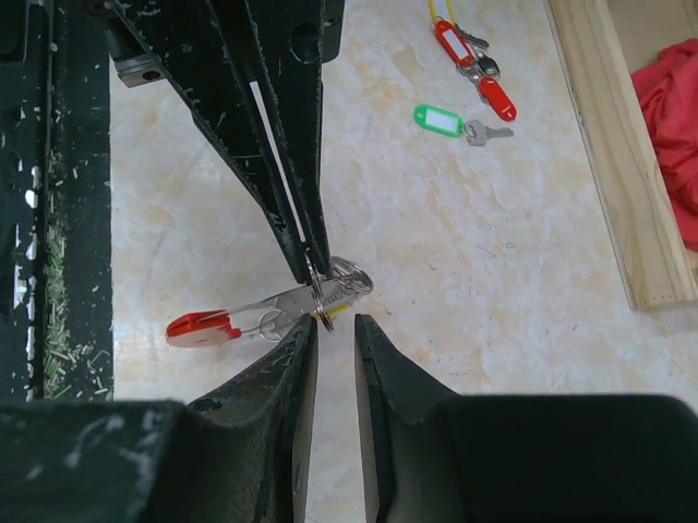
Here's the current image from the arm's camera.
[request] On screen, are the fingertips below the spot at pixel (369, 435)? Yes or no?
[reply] No
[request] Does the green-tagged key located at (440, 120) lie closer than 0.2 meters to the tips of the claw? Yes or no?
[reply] No
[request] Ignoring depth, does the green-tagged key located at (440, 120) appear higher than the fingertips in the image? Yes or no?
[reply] Yes
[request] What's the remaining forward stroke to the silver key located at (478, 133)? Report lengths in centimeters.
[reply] 26.1 centimeters
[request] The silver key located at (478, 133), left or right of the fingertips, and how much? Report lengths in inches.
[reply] 4.8 inches right
